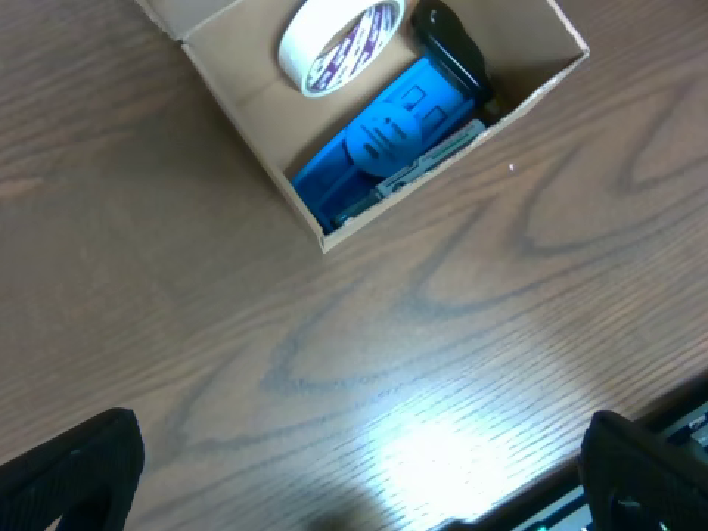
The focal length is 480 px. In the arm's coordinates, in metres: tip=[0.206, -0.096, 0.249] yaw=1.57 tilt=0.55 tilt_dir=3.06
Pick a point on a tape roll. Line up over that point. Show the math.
Tape roll: at (329, 74)
Spot straight below the gripper: (338, 345)
Error right in the picture ~ -0.008 m
Error up in the picture ~ 0.194 m
Picture right, in the arm's axes = (cos(yaw), sin(yaw)) = (cos(1.57), sin(1.57)) = (0.001, 1.000)
Picture up, in the arm's axes = (-sin(yaw), cos(yaw)) = (-1.000, 0.001)
Move = error right * picture right + error up * picture up = -0.008 * (0.001, 1.000) + 0.194 * (-1.000, 0.001) = (-0.194, -0.008) m
New position = tip + move = (0.206, -0.096) + (-0.194, -0.008) = (0.012, -0.104) m
Distance to move = sqrt((-0.194)**2 + (-0.008)**2) = 0.194 m
Lined up to begin with (within 0.02 m)? 0.194 >= 0.02, so no
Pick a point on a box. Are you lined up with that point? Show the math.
Box: at (522, 31)
Spot straight below the gripper: (338, 345)
Error right in the picture ~ 0.115 m
Error up in the picture ~ 0.204 m
Picture right, in the arm's axes = (cos(yaw), sin(yaw)) = (cos(1.57), sin(1.57)) = (0.001, 1.000)
Picture up, in the arm's axes = (-sin(yaw), cos(yaw)) = (-1.000, 0.001)
Move = error right * picture right + error up * picture up = 0.115 * (0.001, 1.000) + 0.204 * (-1.000, 0.001) = (-0.204, 0.115) m
New position = tip + move = (0.206, -0.096) + (-0.204, 0.115) = (0.002, 0.019) m
Distance to move = sqrt((-0.204)**2 + 0.115**2) = 0.234 m
Lined up (within 0.02 m)? 0.234 >= 0.02, so no
